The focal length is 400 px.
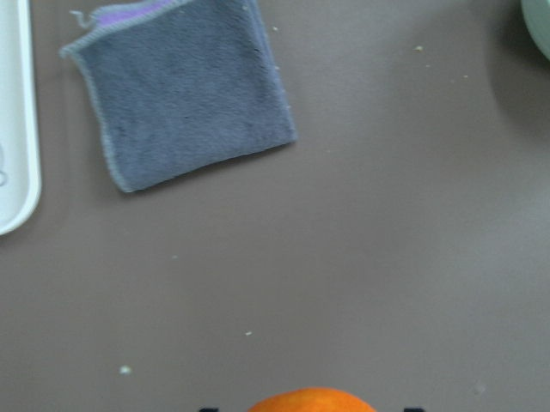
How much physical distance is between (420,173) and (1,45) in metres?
0.314

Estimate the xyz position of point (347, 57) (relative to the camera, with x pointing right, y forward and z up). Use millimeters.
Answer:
(48, 269, 100)

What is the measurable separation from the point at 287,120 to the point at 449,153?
0.349 feet

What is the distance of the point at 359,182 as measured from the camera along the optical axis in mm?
258

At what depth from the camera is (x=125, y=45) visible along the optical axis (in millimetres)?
273

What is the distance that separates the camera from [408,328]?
243 millimetres

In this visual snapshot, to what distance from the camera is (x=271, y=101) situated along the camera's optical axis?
10.10 inches

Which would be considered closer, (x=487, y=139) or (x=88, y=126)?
(x=487, y=139)

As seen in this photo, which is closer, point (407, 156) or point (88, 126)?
point (407, 156)

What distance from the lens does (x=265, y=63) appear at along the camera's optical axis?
0.851ft

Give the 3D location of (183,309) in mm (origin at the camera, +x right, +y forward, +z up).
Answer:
(-60, 257, -68)

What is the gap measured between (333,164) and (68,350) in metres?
0.212

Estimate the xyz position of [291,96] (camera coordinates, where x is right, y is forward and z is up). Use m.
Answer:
(0.011, 0.269, 0.073)

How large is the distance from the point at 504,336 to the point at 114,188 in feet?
0.871

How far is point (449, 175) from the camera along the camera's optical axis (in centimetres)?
25.3

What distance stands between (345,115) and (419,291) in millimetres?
122

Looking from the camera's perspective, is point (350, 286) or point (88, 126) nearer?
point (350, 286)

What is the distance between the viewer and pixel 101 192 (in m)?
0.273

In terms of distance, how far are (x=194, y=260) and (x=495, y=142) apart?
0.208 metres

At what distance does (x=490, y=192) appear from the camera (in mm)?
250

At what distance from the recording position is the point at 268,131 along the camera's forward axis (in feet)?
0.837
